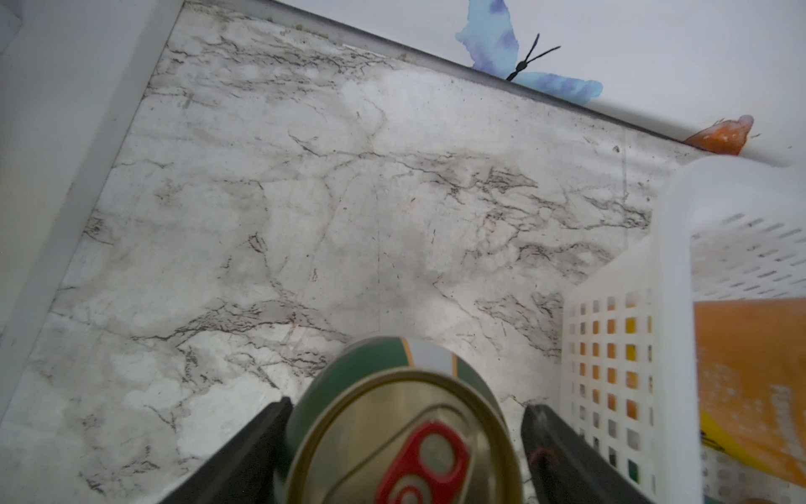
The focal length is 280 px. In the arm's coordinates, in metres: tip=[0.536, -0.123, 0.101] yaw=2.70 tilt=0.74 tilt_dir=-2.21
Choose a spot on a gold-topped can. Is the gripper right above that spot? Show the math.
Gold-topped can: at (393, 454)
Where the gripper would land: (407, 417)
Error right in the image: about -0.008 m
Error up in the image: about 0.002 m
Image right, in the arm's axes = (cos(yaw), sin(yaw)) = (cos(2.70), sin(2.70)) = (-0.904, 0.427)
Image up, in the arm's axes = (-sin(yaw), cos(yaw)) = (-0.427, -0.904)
Move = error right * image right + error up * image up = -0.008 * (-0.904, 0.427) + 0.002 * (-0.427, -0.904) = (0.006, -0.005) m
Goal = tip + move = (0.536, -0.123) + (0.006, -0.005) = (0.542, -0.128) m
Length of the move = sqrt(0.006^2 + (-0.005)^2) = 0.008 m
Lined up (within 0.02 m)? 0.008 < 0.02, so yes
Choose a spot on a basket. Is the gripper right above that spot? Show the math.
Basket: at (676, 305)
Where the gripper would land: (407, 417)
Error right in the image: about 0.082 m
Error up in the image: about 0.033 m
Image right, in the arm's axes = (cos(yaw), sin(yaw)) = (cos(2.70), sin(2.70)) = (-0.904, 0.427)
Image up, in the arm's axes = (-sin(yaw), cos(yaw)) = (-0.427, -0.904)
Move = error right * image right + error up * image up = 0.082 * (-0.904, 0.427) + 0.033 * (-0.427, -0.904) = (-0.088, 0.005) m
Goal = tip + move = (0.536, -0.123) + (-0.088, 0.005) = (0.448, -0.118) m
Length of the move = sqrt((-0.088)^2 + 0.005^2) = 0.088 m
Lined up (within 0.02 m)? 0.088 >= 0.02, so no
